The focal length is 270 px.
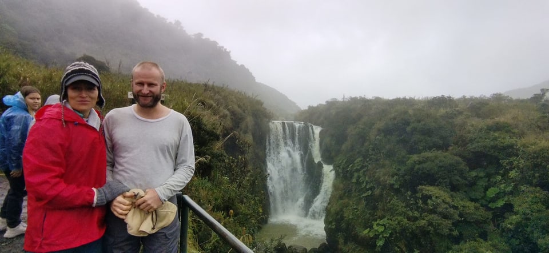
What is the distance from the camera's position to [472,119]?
47.3 feet

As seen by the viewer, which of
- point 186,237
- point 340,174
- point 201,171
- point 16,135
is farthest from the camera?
point 340,174

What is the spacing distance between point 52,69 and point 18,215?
23.8 ft

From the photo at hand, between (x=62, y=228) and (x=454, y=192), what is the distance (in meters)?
13.5

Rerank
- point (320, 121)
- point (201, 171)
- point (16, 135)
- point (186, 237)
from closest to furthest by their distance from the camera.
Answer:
point (186, 237) → point (16, 135) → point (201, 171) → point (320, 121)

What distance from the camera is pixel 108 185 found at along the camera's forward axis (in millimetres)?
1405

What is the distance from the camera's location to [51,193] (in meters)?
1.19

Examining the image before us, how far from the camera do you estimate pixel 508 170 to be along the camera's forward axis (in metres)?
10.9

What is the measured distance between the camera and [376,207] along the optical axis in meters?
13.8

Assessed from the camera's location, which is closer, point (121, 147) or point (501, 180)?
point (121, 147)

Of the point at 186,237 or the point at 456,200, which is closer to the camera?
the point at 186,237

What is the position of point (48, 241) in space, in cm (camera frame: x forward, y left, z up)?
(129, 109, -56)

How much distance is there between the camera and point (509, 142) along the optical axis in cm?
1112

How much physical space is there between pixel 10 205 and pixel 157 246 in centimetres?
257

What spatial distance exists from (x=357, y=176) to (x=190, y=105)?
11.9 m

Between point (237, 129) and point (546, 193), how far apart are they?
39.7ft

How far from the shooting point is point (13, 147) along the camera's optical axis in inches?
117

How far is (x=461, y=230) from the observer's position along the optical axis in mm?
10258

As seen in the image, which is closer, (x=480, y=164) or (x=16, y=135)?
(x=16, y=135)

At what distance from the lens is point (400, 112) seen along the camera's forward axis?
1638 cm

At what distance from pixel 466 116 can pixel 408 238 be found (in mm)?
8154

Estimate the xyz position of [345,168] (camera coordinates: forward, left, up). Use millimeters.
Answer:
(17156, -4531, -2715)

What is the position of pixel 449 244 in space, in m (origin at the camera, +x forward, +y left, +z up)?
(10.06, -6.57, -4.45)
